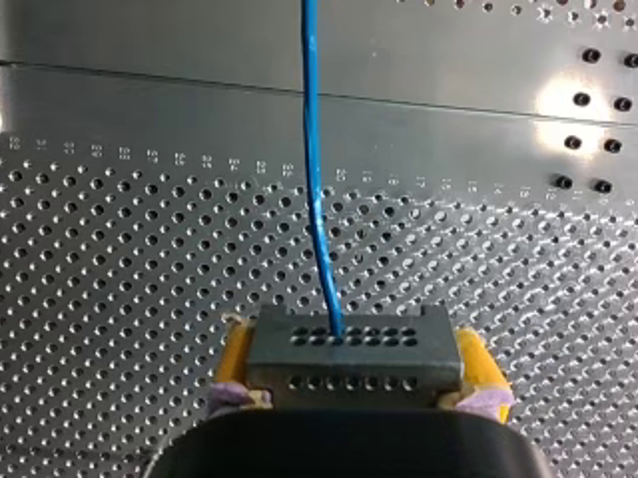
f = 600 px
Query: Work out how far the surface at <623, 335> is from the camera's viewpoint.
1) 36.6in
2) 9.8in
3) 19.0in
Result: 3)
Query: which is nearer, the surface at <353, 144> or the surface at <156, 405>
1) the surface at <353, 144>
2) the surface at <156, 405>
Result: 1)
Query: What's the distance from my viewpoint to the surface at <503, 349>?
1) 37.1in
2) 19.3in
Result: 2)
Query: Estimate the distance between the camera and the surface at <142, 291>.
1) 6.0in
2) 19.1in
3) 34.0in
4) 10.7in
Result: 2)
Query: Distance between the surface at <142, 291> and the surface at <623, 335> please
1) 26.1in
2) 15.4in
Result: 2)
